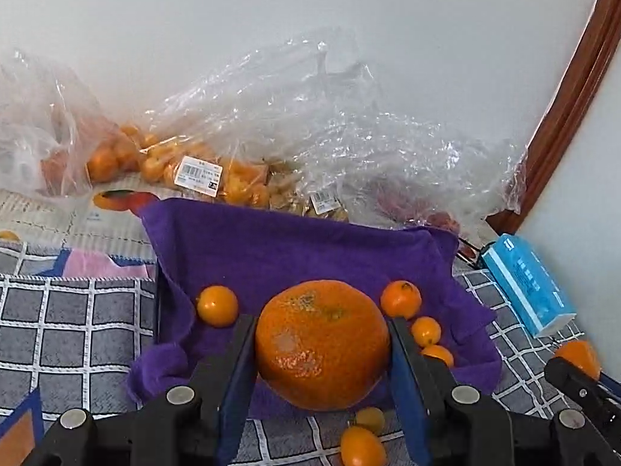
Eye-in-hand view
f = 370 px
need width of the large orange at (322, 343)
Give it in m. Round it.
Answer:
Something like 0.04 meters.
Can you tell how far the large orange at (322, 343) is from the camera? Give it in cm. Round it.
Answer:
It's 10 centimeters away.
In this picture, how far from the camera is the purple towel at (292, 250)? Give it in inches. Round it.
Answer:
Roughly 16 inches.
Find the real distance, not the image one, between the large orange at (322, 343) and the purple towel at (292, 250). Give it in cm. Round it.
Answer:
About 31 centimeters, straight-line.
